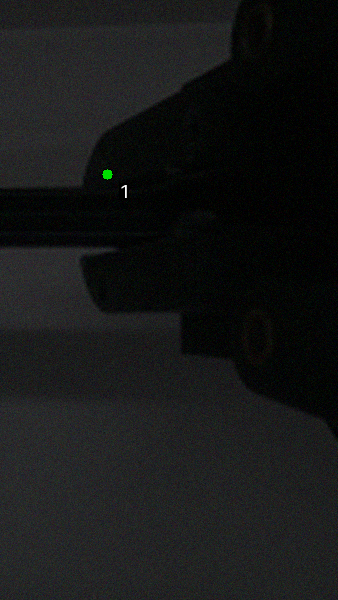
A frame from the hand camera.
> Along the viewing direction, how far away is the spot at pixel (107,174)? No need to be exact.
0.10 meters.
